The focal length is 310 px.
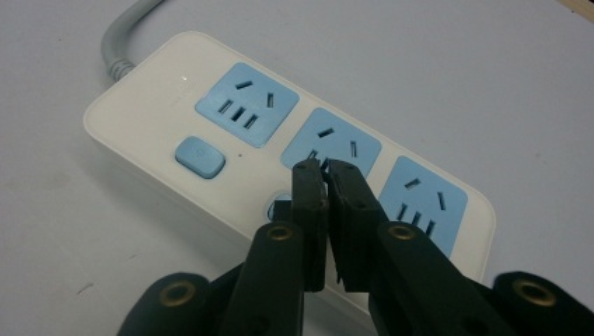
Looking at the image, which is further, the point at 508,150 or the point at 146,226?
the point at 508,150

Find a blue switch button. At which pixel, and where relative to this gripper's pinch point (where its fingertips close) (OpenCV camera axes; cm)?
(199,154), offset (-4.6, -1.1, 0.4)

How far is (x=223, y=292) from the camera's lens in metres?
0.064

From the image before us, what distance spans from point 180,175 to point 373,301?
79mm

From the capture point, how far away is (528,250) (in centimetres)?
15.5

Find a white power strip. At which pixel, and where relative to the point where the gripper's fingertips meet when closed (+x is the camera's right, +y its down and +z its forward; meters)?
(174, 105), offset (-0.059, -0.032, 0.013)

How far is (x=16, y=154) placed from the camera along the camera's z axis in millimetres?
135

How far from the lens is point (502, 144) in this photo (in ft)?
0.599

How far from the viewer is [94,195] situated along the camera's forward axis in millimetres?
133

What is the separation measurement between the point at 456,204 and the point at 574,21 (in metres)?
0.250

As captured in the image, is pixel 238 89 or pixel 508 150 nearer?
pixel 238 89

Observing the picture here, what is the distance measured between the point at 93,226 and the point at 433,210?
142 mm

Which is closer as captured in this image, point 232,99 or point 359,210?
point 359,210

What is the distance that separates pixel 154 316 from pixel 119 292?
85mm

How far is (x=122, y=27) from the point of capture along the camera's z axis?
166 millimetres

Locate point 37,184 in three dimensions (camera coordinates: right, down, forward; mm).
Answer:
(-113, 7, 131)

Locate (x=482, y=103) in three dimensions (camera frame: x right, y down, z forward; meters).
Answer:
(0.120, -0.042, 0.195)

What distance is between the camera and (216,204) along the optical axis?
0.362ft

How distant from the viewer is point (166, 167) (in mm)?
113
